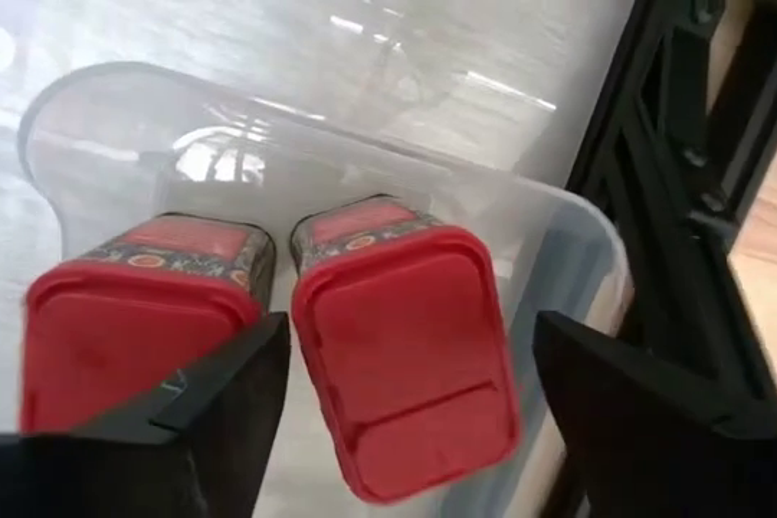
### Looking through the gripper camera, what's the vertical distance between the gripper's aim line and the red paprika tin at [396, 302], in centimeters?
Up 1.0 centimetres

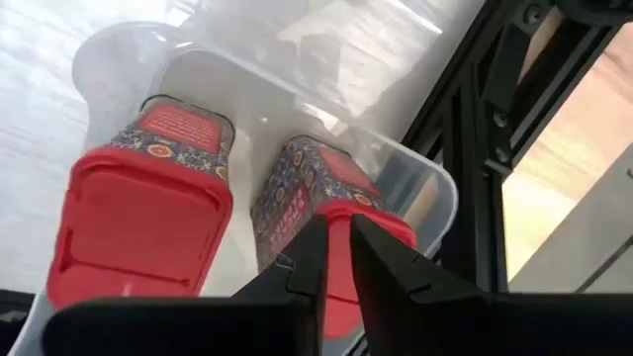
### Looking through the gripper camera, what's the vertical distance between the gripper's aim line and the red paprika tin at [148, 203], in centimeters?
Up 1.2 centimetres

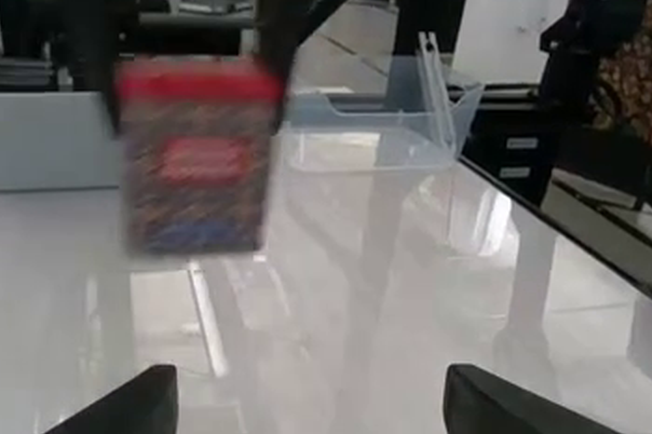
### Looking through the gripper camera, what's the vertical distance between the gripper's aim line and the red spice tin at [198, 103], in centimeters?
Up 4.1 centimetres

